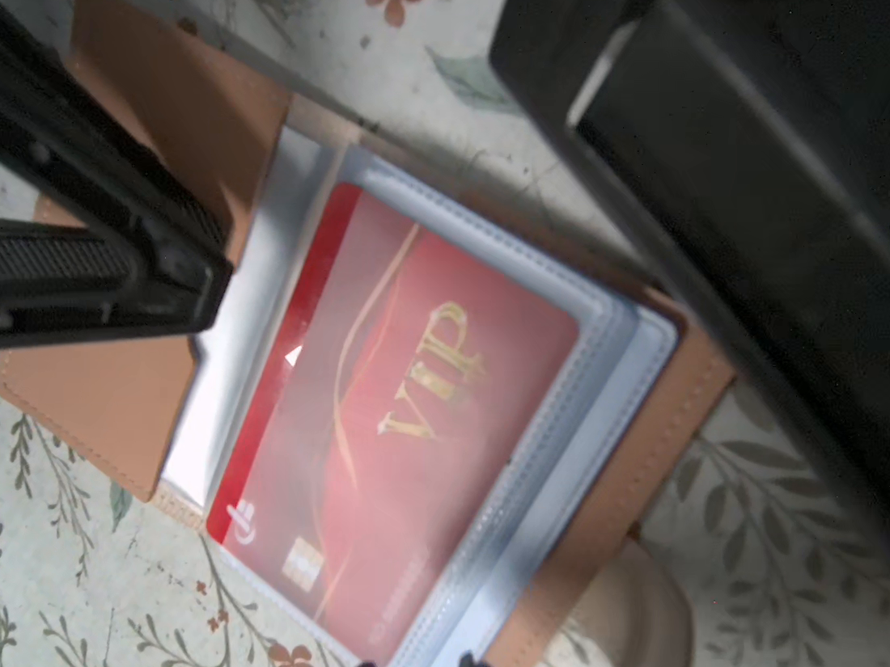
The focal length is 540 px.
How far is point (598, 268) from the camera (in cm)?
10.3
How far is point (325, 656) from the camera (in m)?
0.14
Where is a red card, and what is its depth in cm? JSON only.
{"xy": [417, 354], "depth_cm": 10.7}
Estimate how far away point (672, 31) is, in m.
0.06
